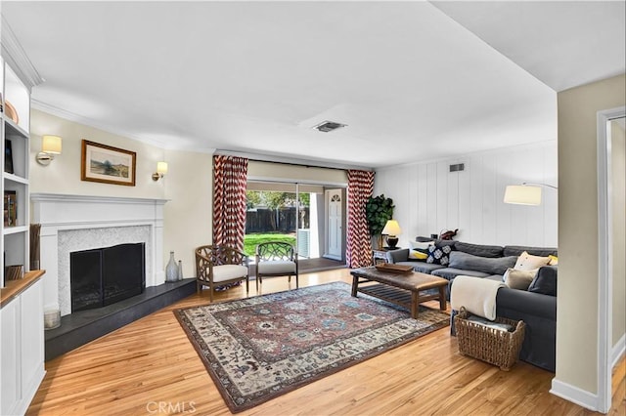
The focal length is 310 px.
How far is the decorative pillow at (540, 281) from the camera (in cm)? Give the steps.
Edge pixels: (547, 265), (547, 295)
True span: about 25.3 cm
Apparent span = 295 - 265 = 30 px
Distance = focal length * true span / apparent span = 310 * 25.3 / 30 = 261.4 cm
